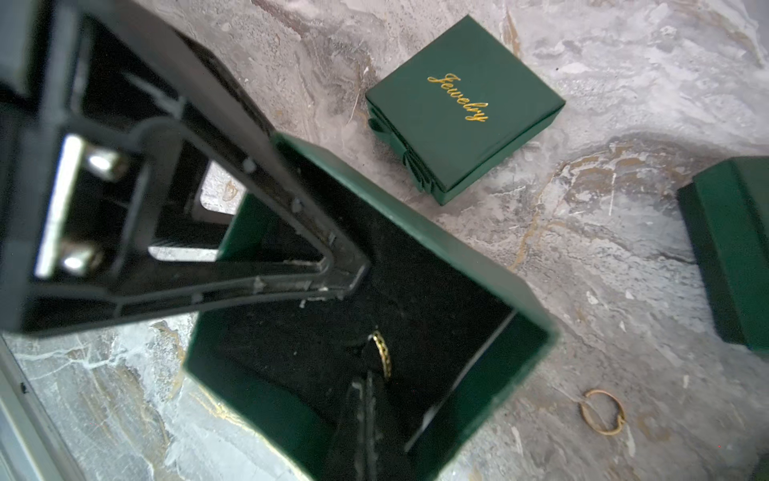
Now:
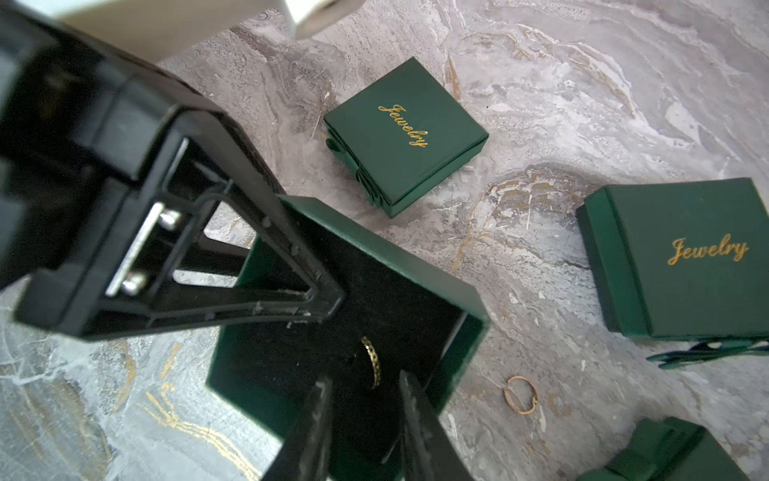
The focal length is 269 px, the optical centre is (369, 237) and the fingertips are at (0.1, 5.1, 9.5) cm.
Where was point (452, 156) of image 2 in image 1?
[520, 130]
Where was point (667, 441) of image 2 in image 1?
out of view
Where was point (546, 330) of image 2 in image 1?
[636, 337]
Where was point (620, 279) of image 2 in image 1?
[750, 278]
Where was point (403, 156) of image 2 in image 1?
[458, 133]
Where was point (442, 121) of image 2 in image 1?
[506, 89]
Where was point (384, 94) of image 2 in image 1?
[434, 62]
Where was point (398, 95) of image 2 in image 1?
[451, 62]
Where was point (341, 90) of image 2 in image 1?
[381, 64]
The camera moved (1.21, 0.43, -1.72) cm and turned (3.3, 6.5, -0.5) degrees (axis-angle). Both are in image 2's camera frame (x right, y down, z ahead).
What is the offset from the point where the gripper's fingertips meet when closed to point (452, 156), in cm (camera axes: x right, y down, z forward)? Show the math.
Match in image 1: (520, 130)
Lens distortion: small
With the camera's turn undone = (520, 130) rotated by (-3.3, -6.5, 0.5) degrees = (480, 154)
Parallax in x = 480 - 452 = 28 px
Pixels from centre = 480 - 369 = 111 px
Depth = (focal length * move right - pixels from centre * move ahead) / parallax = (269 * 1.21 - 111 * (-1.72)) / 28 = (325.49 - (-190.92)) / 28 = 516.41 / 28 = 18.4 cm
Right of the camera ~ 5.7 cm
Down from the camera ~ -5.2 cm
Offset = (right, down, depth) - fingertips = (5.7, -5.2, 18.4) - (0.1, 5.1, 9.5) = (5.6, -10.3, 8.9) cm
If I closed now, would that point be between the fingertips? no
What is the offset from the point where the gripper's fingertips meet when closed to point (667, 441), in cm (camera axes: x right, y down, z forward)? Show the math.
Match in image 1: out of view, so can't triangulate
Depth by eye ~ 14.9 cm
Right of the camera ~ 16.6 cm
Down from the camera ~ 10.6 cm
Offset = (right, down, depth) - fingertips = (16.6, 10.6, 14.9) - (0.1, 5.1, 9.5) = (16.5, 5.5, 5.4) cm
If I closed now, would that point be between the fingertips? no
